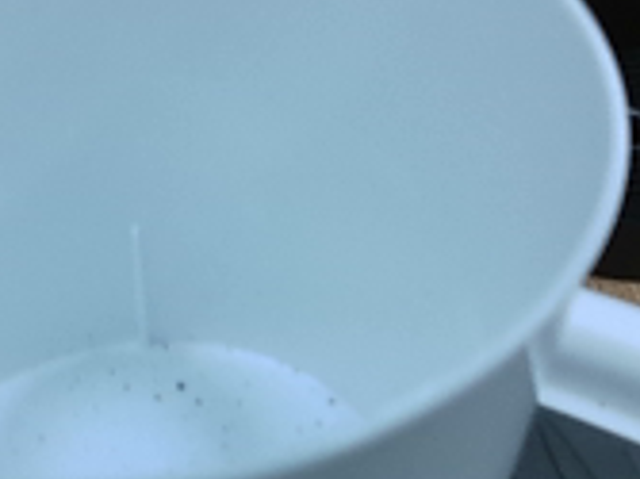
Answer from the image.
**distance from the cup near 116,216 to point 385,124?
a: 37 millimeters
b: 78 millimeters**
a

**need distance point 113,208 to point 423,243
a: 21 millimeters
b: 38 millimeters**
b

**farther from camera: point 36,235 or point 365,51?
a: point 365,51
b: point 36,235**
b

**Let me know the depth of point 523,235.
a: 49 millimeters
b: 24 millimeters
c: 100 millimeters
d: 12 millimeters**
c

**Say the depth of point 36,24.
a: 115 millimeters
b: 67 millimeters
c: 199 millimeters
d: 39 millimeters**
a

**What's the depth to the cup near 116,216?
a: 136 millimeters
b: 90 millimeters**
a

**depth of point 113,208
a: 135 millimeters
b: 292 millimeters
c: 63 millimeters
d: 29 millimeters**
a

**how far point 36,235 from point 365,51
a: 21 millimeters
b: 31 millimeters
c: 69 millimeters
d: 46 millimeters**
d

